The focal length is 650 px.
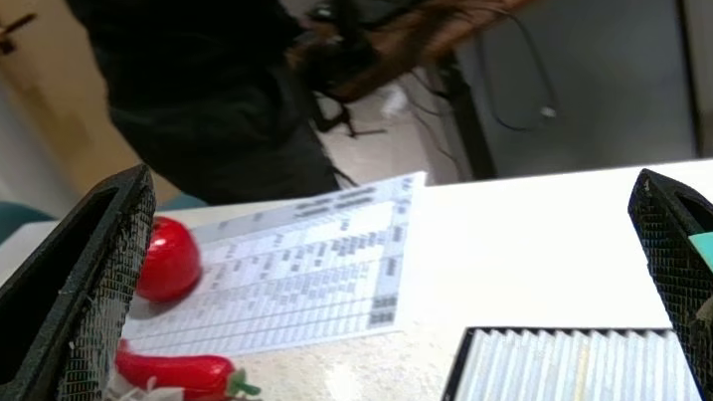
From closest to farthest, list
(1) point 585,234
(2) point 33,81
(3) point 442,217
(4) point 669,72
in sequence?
(1) point 585,234 → (3) point 442,217 → (4) point 669,72 → (2) point 33,81

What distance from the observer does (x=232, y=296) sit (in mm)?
564

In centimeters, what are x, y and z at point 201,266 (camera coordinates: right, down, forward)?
(-15.1, 6.4, 62.6)

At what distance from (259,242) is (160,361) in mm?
178

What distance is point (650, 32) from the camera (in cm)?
162.4

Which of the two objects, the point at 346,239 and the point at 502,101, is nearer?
the point at 346,239

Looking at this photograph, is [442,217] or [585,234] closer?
[585,234]

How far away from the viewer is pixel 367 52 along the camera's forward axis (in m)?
1.077

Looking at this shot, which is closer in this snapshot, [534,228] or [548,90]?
[534,228]

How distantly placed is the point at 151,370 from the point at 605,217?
1.154ft

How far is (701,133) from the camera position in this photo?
5.693 ft

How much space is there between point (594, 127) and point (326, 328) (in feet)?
4.999

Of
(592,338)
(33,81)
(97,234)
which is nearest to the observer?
(97,234)

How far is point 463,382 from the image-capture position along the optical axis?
1.288 ft

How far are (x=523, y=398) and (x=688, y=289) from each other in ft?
0.931

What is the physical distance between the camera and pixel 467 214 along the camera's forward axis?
0.538m

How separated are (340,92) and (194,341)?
60.4cm

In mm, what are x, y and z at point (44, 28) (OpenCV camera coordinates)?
(-1116, -614, 2299)

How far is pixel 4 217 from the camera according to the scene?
1.233 m

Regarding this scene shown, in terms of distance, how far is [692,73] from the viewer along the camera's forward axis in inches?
64.80

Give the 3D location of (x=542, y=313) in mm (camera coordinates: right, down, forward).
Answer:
(120, 73, 416)

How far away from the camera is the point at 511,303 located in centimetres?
43.3

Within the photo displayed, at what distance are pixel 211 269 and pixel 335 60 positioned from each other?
1.822ft
